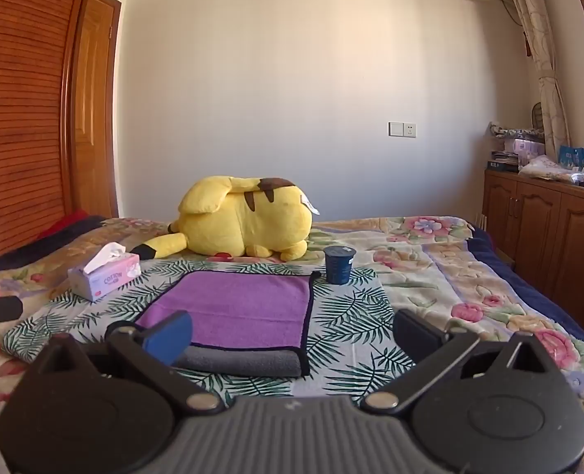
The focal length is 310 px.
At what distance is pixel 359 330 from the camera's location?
451 mm

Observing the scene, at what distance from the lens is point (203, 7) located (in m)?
1.53

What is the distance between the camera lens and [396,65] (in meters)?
1.54

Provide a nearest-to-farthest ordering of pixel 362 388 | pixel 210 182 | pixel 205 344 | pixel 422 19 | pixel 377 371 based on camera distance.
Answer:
pixel 362 388 → pixel 377 371 → pixel 205 344 → pixel 210 182 → pixel 422 19

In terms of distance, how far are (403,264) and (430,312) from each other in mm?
263

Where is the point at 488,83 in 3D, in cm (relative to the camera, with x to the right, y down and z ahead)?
(126.6, -100.0, 147.6)

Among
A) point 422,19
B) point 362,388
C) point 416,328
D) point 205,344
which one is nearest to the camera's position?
point 416,328

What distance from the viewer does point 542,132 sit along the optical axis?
1.28 m

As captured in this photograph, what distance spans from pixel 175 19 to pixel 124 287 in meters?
1.92

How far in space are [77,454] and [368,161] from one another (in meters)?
1.83

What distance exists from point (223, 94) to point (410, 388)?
1934 mm

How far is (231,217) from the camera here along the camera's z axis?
818 mm

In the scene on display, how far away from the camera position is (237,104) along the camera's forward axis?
171.2cm

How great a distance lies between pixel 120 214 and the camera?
196.5cm

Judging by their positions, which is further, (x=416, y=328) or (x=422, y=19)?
(x=422, y=19)

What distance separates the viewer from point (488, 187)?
1601mm

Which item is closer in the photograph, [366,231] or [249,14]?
[366,231]

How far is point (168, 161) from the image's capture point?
185.5cm

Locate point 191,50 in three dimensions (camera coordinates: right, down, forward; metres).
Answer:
(-0.651, -1.215, 1.629)

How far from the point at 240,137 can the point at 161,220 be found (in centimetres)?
80.1

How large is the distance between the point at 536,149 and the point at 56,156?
2.31m

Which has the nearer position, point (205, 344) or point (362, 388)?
point (362, 388)

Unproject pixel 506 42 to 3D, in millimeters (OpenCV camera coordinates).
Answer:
(1456, -1337, 1354)
